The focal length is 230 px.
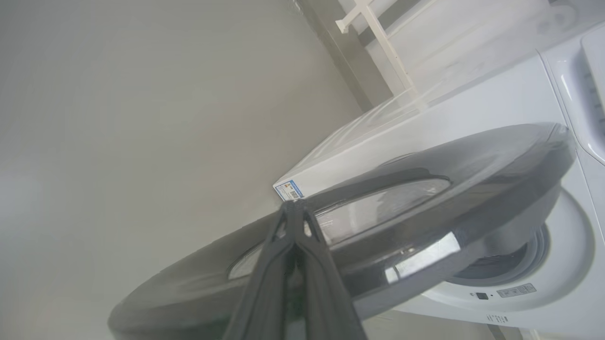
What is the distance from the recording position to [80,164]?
1.661ft

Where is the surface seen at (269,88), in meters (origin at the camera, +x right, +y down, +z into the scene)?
(-0.122, -0.273, 0.854)

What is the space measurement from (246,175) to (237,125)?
0.549 ft

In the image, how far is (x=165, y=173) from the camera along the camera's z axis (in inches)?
23.70

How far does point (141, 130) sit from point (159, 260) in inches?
13.03

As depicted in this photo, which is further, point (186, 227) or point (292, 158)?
point (292, 158)

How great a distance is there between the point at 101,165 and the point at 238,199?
1.116ft

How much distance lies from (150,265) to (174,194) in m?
0.174

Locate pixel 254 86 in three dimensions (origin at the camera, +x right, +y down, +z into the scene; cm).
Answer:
(-17.2, -27.3, 82.6)

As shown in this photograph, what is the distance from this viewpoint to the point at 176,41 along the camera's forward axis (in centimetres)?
70.4

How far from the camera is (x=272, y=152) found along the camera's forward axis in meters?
0.791

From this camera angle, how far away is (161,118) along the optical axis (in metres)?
0.632

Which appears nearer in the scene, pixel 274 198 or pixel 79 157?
pixel 79 157

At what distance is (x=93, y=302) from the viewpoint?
0.456 meters

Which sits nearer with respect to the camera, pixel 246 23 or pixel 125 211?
pixel 125 211

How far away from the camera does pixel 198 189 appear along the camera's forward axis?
63.9 centimetres

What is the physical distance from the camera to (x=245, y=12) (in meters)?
0.870
